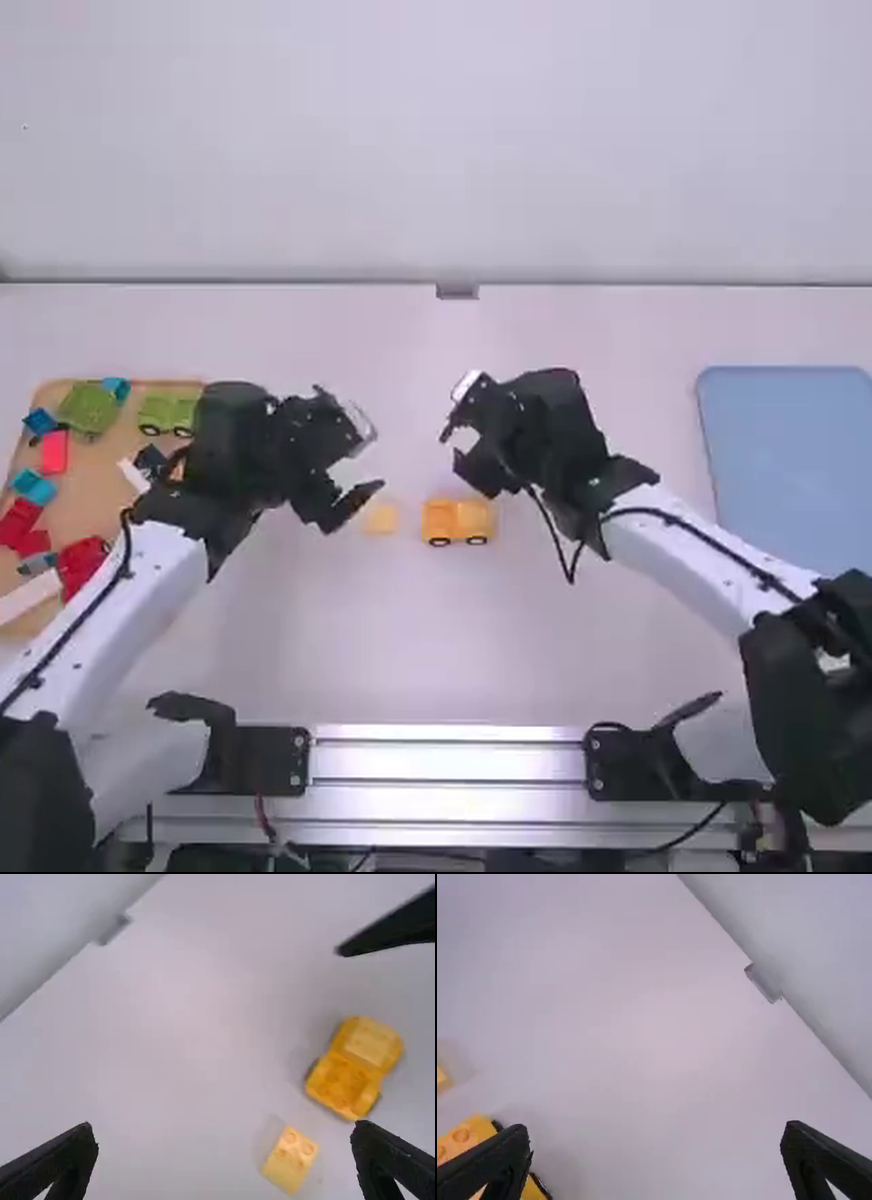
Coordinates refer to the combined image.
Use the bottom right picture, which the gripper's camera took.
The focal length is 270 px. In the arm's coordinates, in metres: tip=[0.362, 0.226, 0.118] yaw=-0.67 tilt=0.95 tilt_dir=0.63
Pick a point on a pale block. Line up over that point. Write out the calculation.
Pale block: at (443, 1078)
Spot straight below the gripper: (596, 1155)
Gap right in the picture ≈ -0.120 m
Gap up in the picture ≈ 0.050 m
Picture right, in the arm's axes = (cos(yaw), sin(yaw)) = (cos(-0.67), sin(-0.67)) = (0.784, -0.621)
Picture up, in the arm's axes = (-sin(yaw), cos(yaw)) = (0.621, 0.784)
Move = gap right * picture right + gap up * picture up = -0.120 * (0.784, -0.621) + 0.050 * (0.621, 0.784) = (-0.063, 0.114) m
New position = tip + move = (0.362, 0.226) + (-0.063, 0.114) = (0.299, 0.340) m
Length of the move = sqrt((-0.063)^2 + 0.114^2) = 0.130 m
Already lined up (within 0.02 m)? 0.130 >= 0.02, so no
